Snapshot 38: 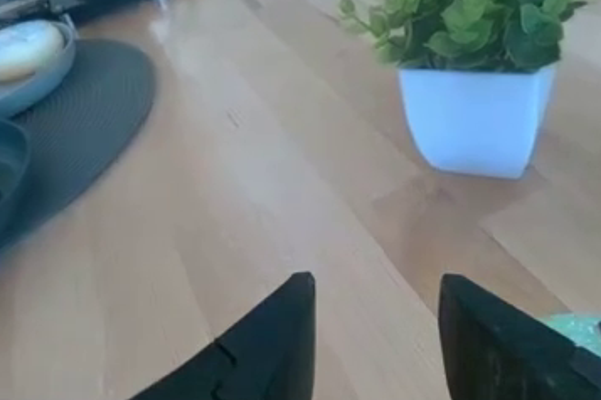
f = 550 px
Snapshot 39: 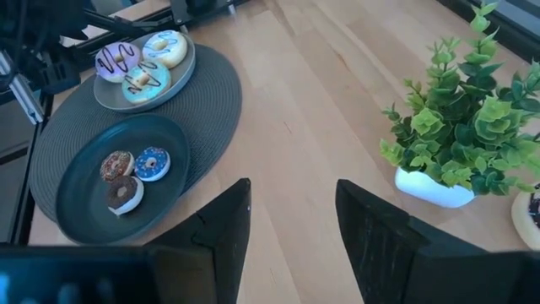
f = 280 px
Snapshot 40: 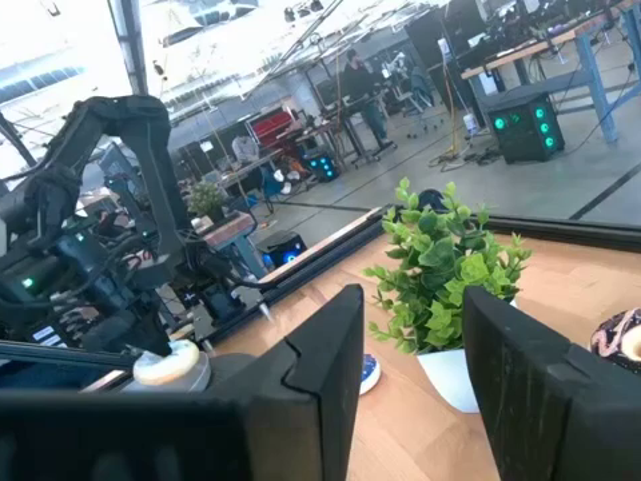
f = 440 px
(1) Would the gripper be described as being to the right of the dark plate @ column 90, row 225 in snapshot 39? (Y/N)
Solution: Y
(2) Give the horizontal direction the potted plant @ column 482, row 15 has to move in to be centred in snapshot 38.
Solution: Left
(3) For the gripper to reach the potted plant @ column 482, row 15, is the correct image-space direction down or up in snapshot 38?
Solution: Up
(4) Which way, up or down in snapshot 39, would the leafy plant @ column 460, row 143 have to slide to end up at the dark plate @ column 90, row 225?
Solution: Down
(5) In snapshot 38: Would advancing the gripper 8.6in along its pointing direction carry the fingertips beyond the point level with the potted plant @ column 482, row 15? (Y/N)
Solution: Y
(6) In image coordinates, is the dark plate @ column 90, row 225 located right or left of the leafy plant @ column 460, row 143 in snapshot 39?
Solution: Left
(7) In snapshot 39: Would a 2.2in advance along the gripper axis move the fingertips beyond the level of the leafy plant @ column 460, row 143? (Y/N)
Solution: N
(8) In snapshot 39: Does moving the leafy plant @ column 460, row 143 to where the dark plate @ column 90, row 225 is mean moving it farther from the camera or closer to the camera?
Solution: Farther
